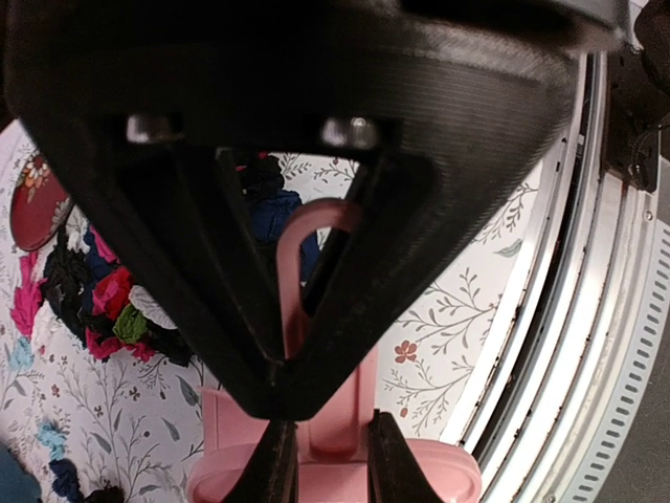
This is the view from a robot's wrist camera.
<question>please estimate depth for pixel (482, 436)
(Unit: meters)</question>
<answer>The camera sees pixel (482, 436) at a depth of 0.258 m.</answer>
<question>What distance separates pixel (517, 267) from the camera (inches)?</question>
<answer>Looking through the camera, pixel (517, 267) is about 10.5 in away.</answer>
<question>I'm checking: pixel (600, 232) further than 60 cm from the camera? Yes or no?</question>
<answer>no</answer>
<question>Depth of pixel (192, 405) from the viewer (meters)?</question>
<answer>Pixel (192, 405) is at a depth of 0.285 m.</answer>
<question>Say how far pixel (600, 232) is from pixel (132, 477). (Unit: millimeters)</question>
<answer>Taking depth into account, pixel (600, 232) and pixel (132, 477) are 515 mm apart.</answer>
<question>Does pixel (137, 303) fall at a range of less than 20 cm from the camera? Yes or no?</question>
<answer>no</answer>
